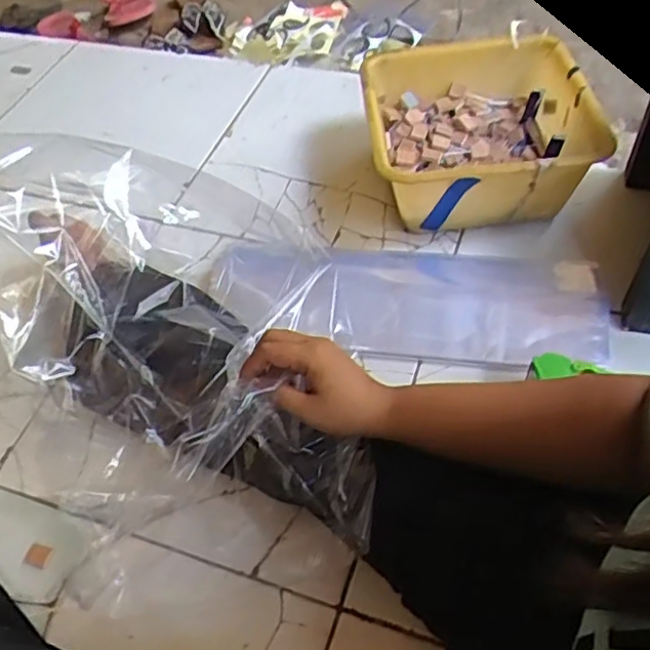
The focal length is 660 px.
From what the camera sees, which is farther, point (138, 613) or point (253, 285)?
point (253, 285)

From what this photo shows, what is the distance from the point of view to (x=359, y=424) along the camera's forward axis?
1.670ft

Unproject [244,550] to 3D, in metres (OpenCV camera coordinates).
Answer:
(-0.078, 0.218, 0.642)

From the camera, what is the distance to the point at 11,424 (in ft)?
2.460

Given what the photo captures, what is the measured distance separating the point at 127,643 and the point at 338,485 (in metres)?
0.256

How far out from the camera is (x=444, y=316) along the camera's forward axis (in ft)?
2.537

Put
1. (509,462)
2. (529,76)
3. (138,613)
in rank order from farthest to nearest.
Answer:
(529,76) > (138,613) > (509,462)

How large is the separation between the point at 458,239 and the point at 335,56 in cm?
71.9

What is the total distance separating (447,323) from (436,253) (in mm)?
122

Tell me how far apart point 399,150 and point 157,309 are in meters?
0.396

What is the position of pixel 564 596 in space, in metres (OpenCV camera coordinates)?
(0.115, 0.130, 0.319)

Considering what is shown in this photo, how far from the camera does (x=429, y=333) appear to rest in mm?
751

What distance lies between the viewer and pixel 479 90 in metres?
0.976

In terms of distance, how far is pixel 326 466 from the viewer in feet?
1.812

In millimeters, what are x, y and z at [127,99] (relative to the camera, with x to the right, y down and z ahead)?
(-378, -431, 1269)

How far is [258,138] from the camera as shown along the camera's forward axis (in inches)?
42.16

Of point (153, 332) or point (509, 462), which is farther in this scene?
point (153, 332)

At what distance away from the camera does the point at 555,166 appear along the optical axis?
0.757 meters

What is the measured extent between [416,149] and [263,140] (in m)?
0.285

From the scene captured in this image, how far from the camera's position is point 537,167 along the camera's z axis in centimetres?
76.1

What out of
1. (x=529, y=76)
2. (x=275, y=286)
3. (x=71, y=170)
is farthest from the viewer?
(x=529, y=76)

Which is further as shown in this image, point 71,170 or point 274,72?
point 274,72

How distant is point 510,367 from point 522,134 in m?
0.384
